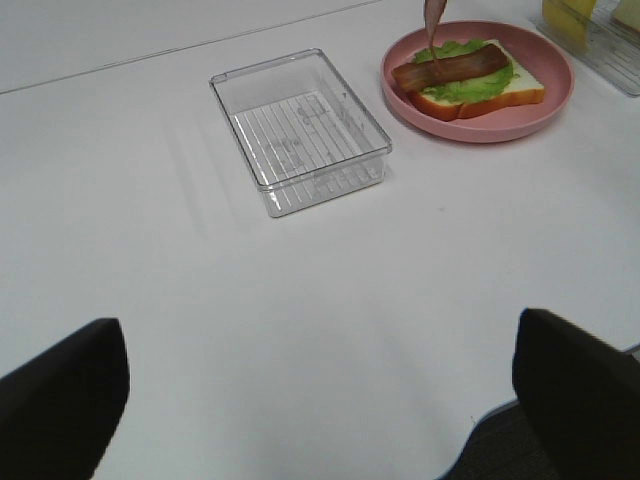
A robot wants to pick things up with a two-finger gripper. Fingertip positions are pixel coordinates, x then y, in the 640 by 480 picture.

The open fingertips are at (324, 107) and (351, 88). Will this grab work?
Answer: Yes

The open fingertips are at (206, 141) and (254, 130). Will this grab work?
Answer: Yes

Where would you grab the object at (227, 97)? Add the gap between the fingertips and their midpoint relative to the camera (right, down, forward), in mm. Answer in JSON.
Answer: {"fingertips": [[323, 110], [361, 96]], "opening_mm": 49, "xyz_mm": [27, -128, 549]}

